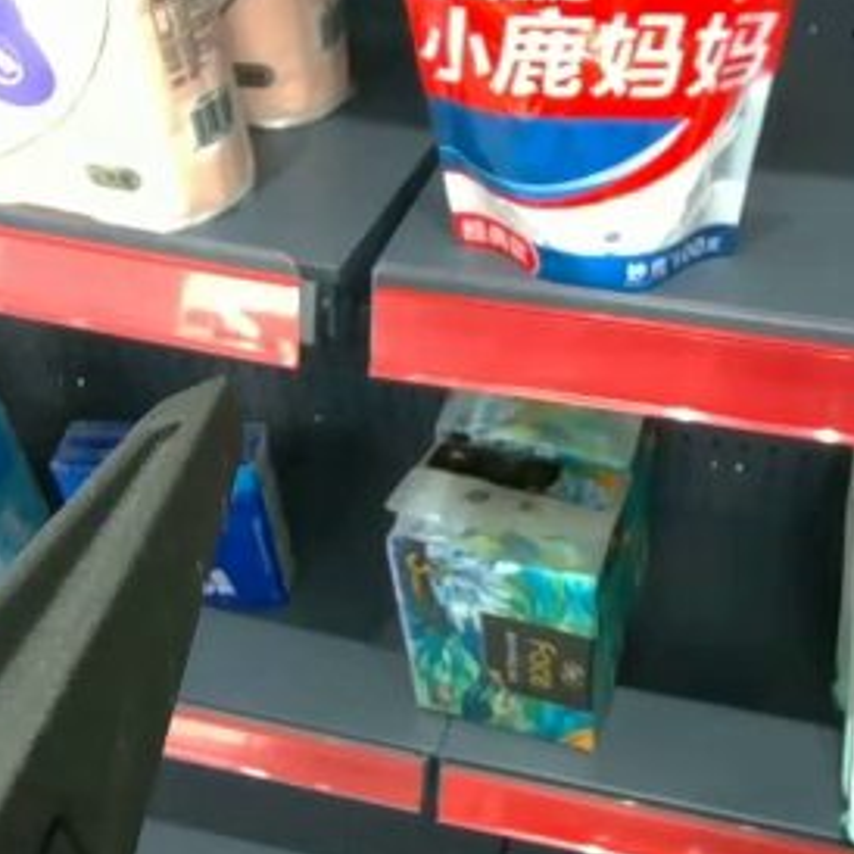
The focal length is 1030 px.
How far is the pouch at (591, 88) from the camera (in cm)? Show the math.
Real span ≈ 13.6 cm
Endpoints: (425, 88), (771, 88)
Apparent span = 771 - 425 = 346 px
Distance from the camera = focal length · real span / apparent span = 1030 · 13.6 / 346 = 40.5 cm
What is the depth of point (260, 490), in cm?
71.5
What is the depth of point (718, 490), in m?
0.84
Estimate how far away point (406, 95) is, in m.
0.56
